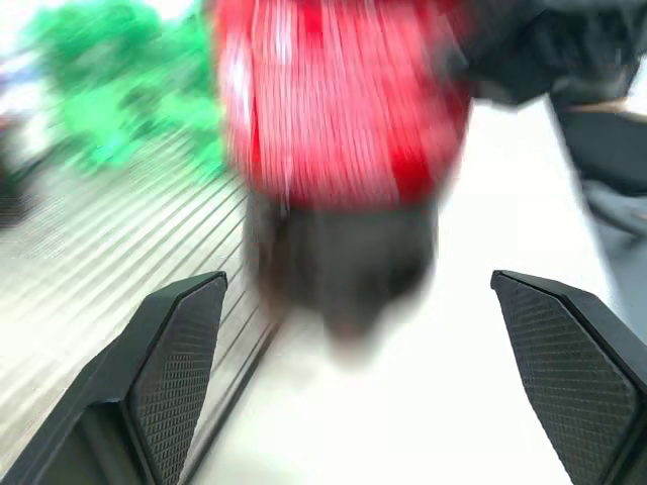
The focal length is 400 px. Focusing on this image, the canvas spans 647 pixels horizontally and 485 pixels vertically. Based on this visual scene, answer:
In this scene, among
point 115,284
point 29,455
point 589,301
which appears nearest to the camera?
point 29,455

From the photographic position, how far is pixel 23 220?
0.904 ft

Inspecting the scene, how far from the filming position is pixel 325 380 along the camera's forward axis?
0.669 ft

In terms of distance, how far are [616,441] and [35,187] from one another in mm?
371

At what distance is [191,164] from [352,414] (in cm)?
25.7

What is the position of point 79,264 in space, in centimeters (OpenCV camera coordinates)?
(-15.4, 1.2, 25.1)

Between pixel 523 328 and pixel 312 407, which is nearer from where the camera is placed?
pixel 523 328

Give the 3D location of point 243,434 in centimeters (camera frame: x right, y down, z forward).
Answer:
(-3.6, 8.6, 18.0)

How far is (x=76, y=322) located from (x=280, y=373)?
0.117 m

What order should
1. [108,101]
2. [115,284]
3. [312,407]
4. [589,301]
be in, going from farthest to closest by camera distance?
[108,101] > [115,284] > [312,407] > [589,301]

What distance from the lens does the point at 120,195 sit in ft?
1.015

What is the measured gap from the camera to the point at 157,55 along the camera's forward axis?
295mm

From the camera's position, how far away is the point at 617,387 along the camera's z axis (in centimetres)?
6.0

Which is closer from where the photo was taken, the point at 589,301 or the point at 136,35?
the point at 589,301

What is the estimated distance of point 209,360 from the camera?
0.091 metres

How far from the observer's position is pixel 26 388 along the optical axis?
187mm

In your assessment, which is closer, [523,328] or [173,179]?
[523,328]

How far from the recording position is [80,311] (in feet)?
0.734

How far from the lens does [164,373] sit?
0.066 metres

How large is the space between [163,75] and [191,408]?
29.3 centimetres

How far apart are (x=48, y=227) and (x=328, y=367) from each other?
0.216 metres

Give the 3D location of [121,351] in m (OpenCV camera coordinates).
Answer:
(-0.032, 0.017, 0.064)

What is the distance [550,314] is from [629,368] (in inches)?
0.78
